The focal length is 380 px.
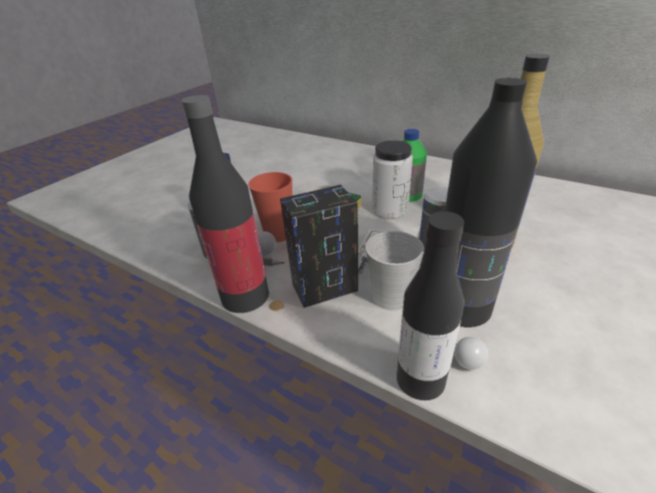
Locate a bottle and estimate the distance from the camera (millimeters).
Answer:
(224, 215), 479 millimeters

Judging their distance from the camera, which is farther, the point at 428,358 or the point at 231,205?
the point at 231,205

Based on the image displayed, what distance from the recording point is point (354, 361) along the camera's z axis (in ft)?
1.627

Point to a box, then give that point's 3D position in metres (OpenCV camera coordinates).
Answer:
(322, 244), at (-0.008, -0.003, 0.525)

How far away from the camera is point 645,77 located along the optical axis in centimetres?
72.9

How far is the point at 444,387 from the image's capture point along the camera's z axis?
452 mm

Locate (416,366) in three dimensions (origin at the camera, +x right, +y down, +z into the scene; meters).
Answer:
(0.096, 0.131, 0.414)

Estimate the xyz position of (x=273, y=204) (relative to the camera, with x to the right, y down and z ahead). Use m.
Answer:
(-0.094, -0.072, 0.668)

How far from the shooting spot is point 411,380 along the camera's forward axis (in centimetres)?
43.2

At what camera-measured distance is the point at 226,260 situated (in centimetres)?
51.9

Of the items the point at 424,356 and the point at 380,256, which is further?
the point at 380,256

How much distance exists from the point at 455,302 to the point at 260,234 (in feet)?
1.302

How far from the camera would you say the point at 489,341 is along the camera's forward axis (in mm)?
511

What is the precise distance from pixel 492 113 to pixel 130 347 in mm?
1360

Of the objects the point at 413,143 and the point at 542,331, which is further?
the point at 413,143

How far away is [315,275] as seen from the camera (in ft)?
1.813

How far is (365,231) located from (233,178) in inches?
12.91

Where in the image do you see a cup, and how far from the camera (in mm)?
[271,200], 661 mm

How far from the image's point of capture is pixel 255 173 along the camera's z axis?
0.977 metres

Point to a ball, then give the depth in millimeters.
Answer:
(470, 353), 455 millimeters

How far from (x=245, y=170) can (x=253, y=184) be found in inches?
12.57
